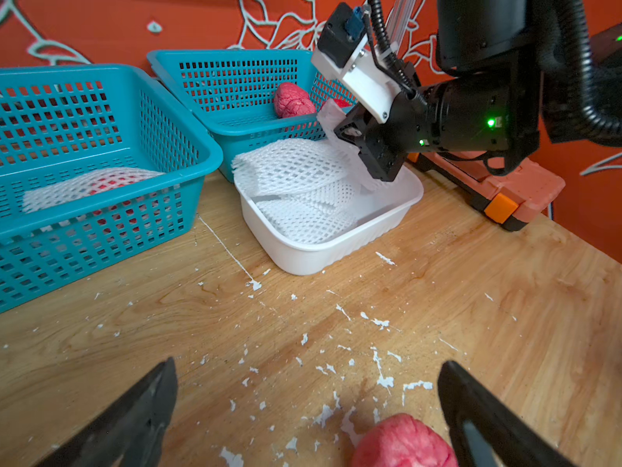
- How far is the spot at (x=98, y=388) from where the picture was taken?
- About 8.2 inches.
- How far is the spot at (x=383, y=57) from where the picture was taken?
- About 8.1 inches.
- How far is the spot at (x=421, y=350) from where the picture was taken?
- About 11.0 inches.
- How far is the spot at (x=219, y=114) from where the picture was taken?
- About 20.2 inches.
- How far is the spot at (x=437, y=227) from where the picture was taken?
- About 16.5 inches.
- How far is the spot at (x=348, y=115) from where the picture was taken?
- About 11.6 inches.
